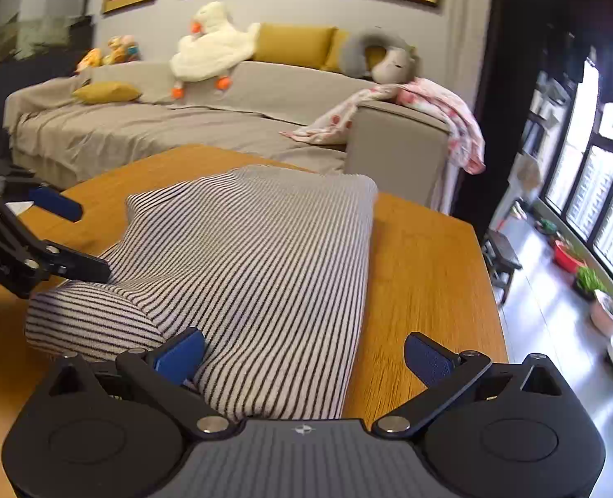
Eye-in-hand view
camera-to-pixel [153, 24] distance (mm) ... 1490
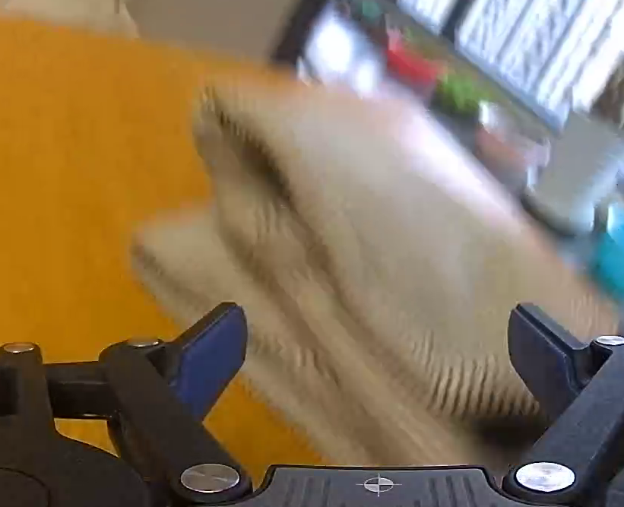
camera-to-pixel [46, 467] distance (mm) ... 63
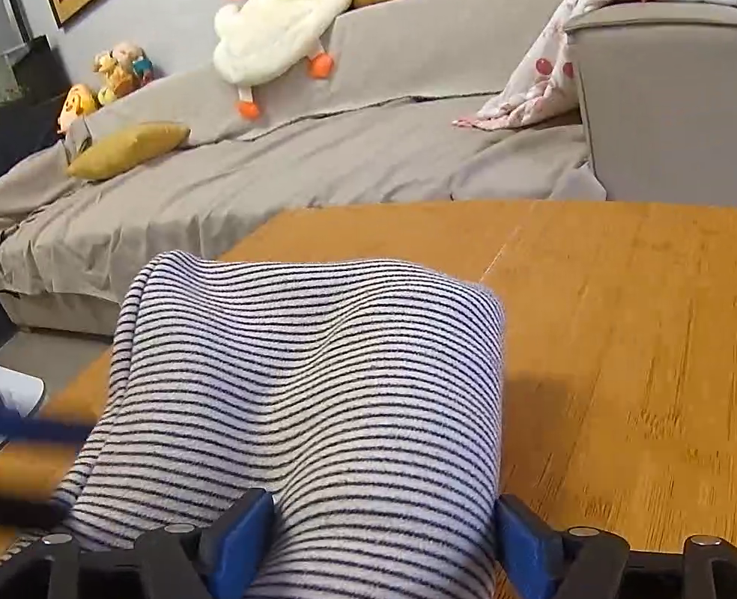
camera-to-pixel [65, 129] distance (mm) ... 2215
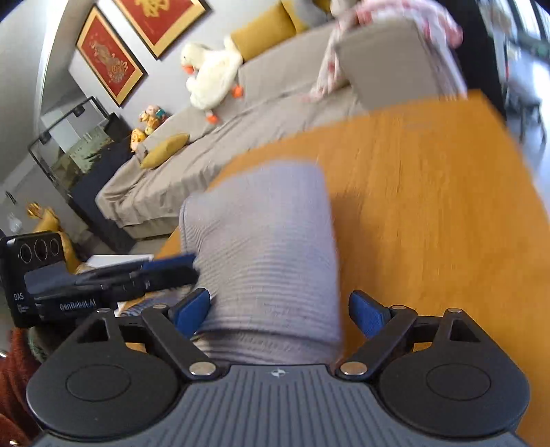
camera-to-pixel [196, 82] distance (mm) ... 1512
